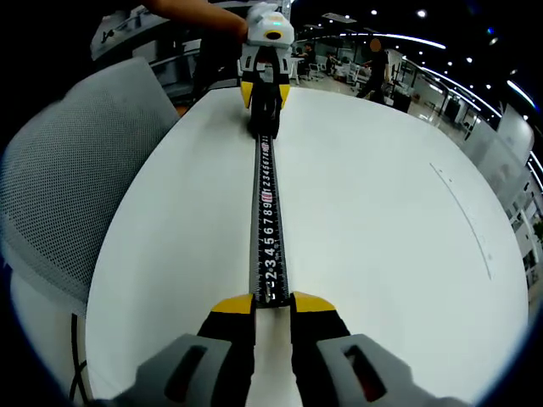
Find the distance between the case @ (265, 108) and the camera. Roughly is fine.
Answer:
Looks like 24 cm.
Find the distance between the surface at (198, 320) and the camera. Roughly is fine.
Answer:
Looks like 11 cm.
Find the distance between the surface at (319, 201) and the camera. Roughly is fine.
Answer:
Looks like 19 cm.
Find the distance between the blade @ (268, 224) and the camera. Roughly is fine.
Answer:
Looks like 16 cm.
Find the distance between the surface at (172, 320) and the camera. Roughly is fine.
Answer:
Looks like 11 cm.
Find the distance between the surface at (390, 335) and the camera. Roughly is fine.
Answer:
Looks like 10 cm.
